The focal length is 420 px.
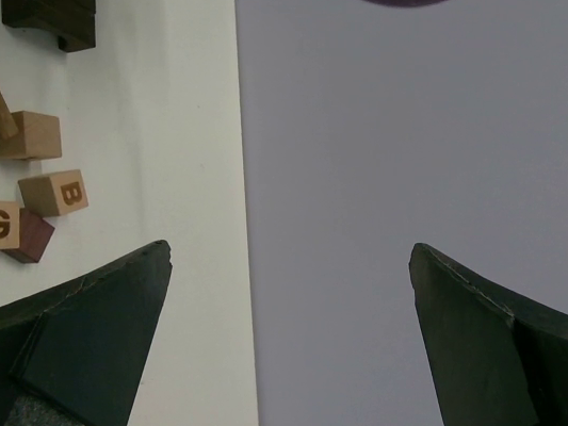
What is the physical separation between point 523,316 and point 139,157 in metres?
0.422

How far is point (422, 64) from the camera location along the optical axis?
0.620 metres

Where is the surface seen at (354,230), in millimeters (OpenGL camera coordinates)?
(112, -27, -662)

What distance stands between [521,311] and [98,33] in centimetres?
42.9

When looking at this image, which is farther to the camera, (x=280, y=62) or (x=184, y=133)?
(x=280, y=62)

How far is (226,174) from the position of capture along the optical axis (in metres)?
0.645

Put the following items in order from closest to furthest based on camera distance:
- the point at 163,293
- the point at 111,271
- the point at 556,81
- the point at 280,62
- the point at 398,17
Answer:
the point at 111,271 < the point at 163,293 < the point at 556,81 < the point at 398,17 < the point at 280,62

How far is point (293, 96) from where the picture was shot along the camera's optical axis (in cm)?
69.3

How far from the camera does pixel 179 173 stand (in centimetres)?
51.8

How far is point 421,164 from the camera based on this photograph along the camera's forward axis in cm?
62.4

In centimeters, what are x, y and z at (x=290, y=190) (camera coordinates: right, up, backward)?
(1.1, 3.8, -69.8)

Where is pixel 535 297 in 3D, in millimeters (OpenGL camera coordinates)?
(352, -118, -571)

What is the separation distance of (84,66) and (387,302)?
0.508 m

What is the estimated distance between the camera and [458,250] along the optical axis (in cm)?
60.7

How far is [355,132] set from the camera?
2.160ft

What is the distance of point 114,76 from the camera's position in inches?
16.32

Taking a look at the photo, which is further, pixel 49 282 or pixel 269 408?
pixel 269 408

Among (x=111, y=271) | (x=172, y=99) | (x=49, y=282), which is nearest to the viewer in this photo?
(x=111, y=271)

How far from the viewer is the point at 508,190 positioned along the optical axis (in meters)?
0.580

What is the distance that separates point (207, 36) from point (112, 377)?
0.589 m

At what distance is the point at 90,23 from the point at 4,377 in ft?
1.142

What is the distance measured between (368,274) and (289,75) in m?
0.351

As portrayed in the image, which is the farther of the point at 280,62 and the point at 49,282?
the point at 280,62
